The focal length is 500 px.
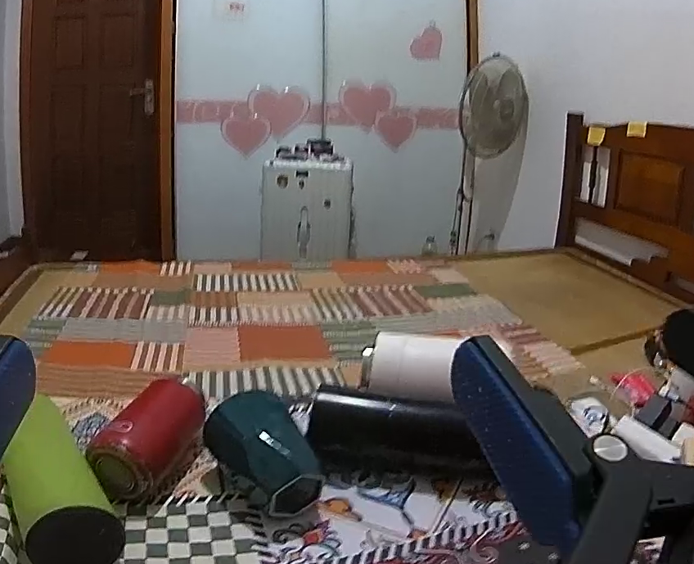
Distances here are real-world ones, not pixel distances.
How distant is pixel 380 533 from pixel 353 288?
106.8 centimetres

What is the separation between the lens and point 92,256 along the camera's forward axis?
2.696m

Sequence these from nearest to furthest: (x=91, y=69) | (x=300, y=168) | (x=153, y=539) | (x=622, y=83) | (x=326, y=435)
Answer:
1. (x=153, y=539)
2. (x=326, y=435)
3. (x=622, y=83)
4. (x=300, y=168)
5. (x=91, y=69)

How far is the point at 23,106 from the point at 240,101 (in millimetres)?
1371

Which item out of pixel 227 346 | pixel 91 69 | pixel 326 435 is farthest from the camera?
pixel 91 69

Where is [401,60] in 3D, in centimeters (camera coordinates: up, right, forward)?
(105.3, 29.6, 227.7)

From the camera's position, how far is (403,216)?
8.278 feet

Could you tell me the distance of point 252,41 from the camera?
2.070 metres

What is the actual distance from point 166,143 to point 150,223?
2.587 ft

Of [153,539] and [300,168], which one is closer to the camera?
[153,539]

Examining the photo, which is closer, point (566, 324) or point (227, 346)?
point (227, 346)

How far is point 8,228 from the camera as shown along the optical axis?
246.5 cm

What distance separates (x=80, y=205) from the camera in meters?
2.599

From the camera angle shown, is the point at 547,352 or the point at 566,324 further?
the point at 566,324

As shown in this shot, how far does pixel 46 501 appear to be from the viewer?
9.45 inches

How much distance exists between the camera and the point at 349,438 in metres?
0.385

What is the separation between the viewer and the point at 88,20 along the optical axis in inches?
89.51

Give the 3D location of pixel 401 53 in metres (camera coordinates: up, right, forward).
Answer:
(1.088, 0.298, 2.266)

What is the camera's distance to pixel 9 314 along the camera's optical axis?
990 millimetres

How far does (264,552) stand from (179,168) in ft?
6.935

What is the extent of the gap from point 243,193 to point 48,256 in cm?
128.4

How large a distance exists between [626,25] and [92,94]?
265.5cm

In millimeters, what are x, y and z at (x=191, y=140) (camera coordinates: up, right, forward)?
(640, -699, 2143)
